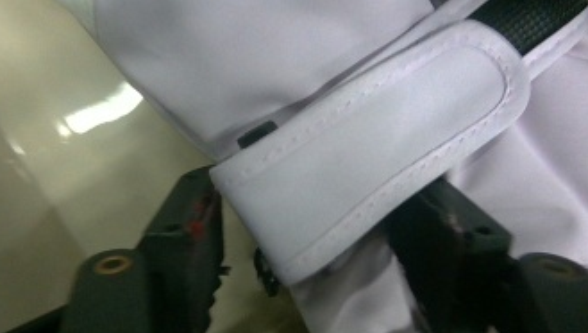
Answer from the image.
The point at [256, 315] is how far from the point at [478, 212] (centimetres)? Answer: Looks like 10.3 centimetres.
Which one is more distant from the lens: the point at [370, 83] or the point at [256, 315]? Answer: The more distant is the point at [256, 315].
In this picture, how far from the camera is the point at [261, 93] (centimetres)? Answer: The point at [261, 93] sits about 7.5 centimetres away.
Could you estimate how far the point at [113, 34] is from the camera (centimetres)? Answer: 7.4 centimetres from the camera.
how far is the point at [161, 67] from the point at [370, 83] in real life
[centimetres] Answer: Approximately 4.0 centimetres.
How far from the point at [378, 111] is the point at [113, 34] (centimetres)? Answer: Close to 5.2 centimetres.
